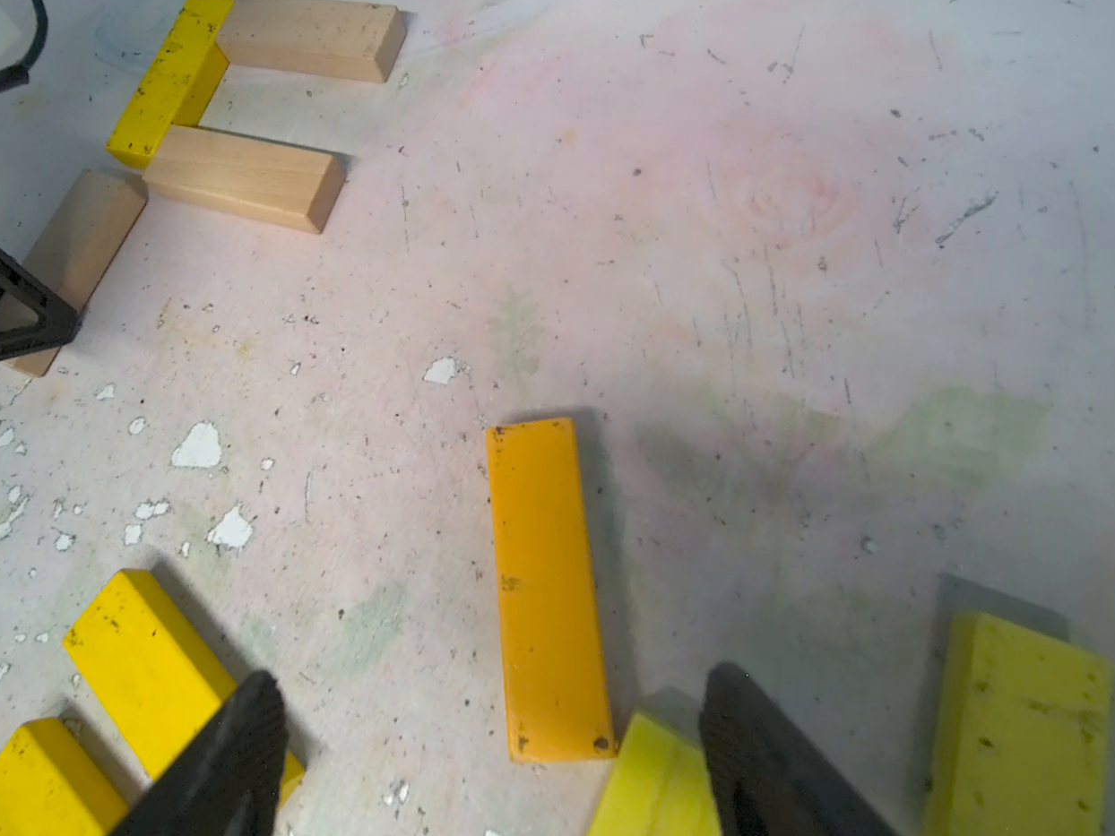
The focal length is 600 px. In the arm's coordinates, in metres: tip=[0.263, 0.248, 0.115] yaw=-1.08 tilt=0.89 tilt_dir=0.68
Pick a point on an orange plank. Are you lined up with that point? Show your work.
Orange plank: pixel (548, 590)
Where the gripper would land, going straight down: (546, 660)
Error right in the picture ≈ 0.000 m
Error up in the picture ≈ 0.018 m
Picture right, in the arm's axes = (cos(yaw), sin(yaw)) = (cos(-1.08), sin(-1.08)) = (0.471, -0.882)
Picture up, in the arm's axes = (-sin(yaw), cos(yaw)) = (0.882, 0.471)
Move = error right × picture right + error up × picture up = 0.000 × (0.471, -0.882) + 0.018 × (0.882, 0.471) = (0.016, 0.008) m
Goal = tip + move = (0.263, 0.248) + (0.016, 0.008) = (0.279, 0.256) m
Length of the move = √(0.016² + 0.008²) = 0.018 m
Lined up (within 0.02 m)? 0.018 < 0.02, so yes
